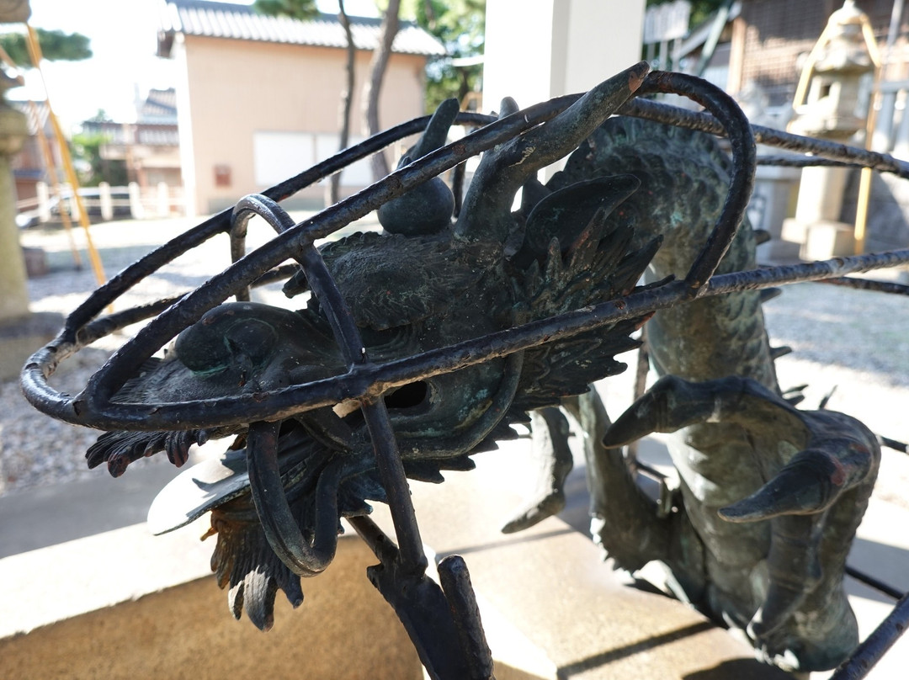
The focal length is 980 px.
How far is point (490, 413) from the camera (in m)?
0.694
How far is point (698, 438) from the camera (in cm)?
86.0
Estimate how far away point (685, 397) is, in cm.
77.5
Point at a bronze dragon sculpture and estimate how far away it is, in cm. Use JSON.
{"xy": [719, 426], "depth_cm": 84.3}
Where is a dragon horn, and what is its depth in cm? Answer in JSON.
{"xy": [536, 155], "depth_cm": 68.3}
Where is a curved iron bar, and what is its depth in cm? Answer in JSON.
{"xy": [738, 167], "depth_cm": 66.8}
